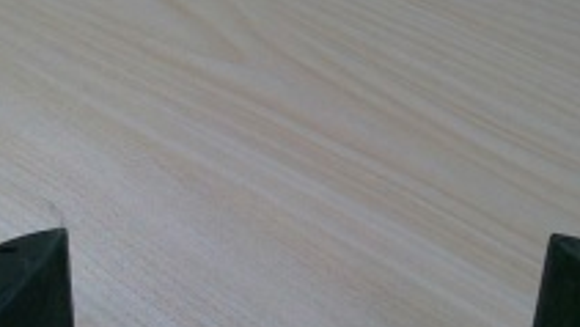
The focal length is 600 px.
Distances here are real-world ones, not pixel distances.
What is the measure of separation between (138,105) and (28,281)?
11.3 cm

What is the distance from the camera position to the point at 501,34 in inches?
10.00

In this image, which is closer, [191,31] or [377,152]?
[377,152]

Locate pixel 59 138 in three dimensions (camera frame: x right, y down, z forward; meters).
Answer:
(-0.066, -0.007, 0.168)

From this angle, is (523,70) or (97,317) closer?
(97,317)

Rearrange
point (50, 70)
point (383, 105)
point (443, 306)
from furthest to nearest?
point (383, 105) → point (50, 70) → point (443, 306)

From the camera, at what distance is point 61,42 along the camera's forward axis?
7.74 inches

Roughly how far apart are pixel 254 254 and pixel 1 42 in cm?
11.1

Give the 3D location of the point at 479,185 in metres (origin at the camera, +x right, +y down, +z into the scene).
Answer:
(0.058, 0.007, 0.190)

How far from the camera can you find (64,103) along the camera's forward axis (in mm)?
178

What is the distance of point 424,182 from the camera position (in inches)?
7.31

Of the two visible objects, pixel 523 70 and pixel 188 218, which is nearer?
pixel 188 218

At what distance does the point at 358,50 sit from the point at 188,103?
72 millimetres

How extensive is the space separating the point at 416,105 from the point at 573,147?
5.5 centimetres

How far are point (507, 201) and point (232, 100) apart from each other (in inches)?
3.57

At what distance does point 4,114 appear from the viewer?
17.0cm

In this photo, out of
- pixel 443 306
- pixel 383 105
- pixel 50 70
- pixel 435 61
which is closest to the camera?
pixel 443 306

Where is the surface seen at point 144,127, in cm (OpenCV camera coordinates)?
(-4.4, -1.1, 17.7)

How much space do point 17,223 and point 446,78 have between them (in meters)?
0.156

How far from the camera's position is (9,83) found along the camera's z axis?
17.9 cm

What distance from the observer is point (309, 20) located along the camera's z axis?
0.233m

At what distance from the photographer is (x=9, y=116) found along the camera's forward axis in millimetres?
170

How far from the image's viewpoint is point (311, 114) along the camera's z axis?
196 mm
